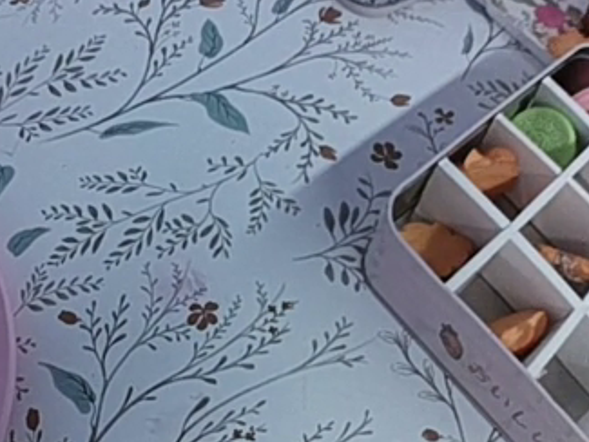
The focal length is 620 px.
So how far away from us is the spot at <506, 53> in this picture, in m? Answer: 0.367
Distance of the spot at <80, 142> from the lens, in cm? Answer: 31.5
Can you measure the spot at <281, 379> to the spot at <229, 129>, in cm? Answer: 13.5
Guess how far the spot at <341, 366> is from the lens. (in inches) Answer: 10.7
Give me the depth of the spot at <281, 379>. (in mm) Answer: 268
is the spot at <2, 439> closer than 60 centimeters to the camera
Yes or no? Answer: yes
